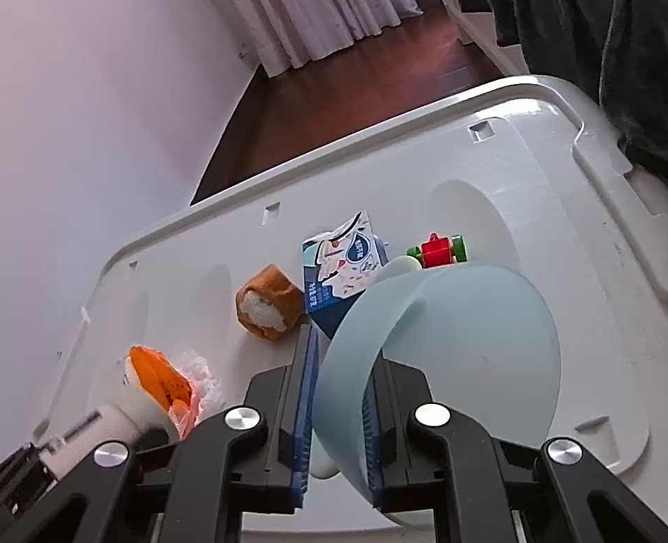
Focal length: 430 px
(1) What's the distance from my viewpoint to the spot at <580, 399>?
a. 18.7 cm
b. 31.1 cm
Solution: a.
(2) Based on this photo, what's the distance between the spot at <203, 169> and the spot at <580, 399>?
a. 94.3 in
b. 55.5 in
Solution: b.
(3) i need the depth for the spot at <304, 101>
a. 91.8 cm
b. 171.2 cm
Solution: b.
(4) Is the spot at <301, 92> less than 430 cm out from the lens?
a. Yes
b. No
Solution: a.
